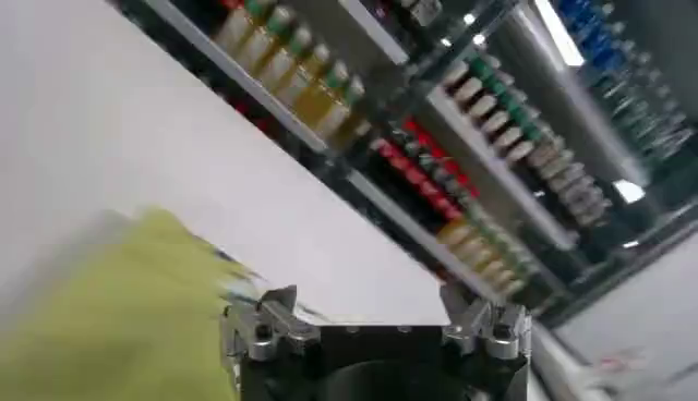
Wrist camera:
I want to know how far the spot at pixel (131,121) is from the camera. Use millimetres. About 349 millimetres.
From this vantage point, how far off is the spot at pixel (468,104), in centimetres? About 118.0 centimetres.
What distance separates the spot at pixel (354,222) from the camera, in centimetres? About 63.2 centimetres.
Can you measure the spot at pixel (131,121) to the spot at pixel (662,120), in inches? About 67.0 inches.
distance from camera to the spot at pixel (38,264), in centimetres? About 19.6 centimetres.
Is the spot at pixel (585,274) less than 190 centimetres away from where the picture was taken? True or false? True.
